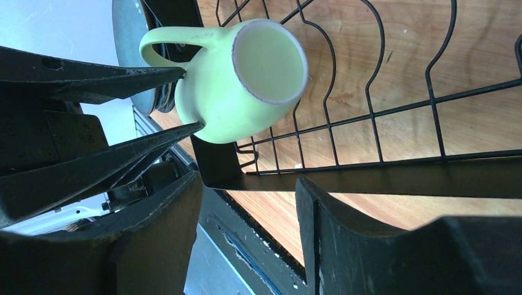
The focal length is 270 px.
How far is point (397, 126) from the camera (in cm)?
18.2
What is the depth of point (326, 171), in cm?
23.6
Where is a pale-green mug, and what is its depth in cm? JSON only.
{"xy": [240, 89], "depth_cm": 15.4}
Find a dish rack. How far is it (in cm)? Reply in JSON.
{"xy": [477, 174], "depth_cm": 11.6}
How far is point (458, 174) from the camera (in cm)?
12.3
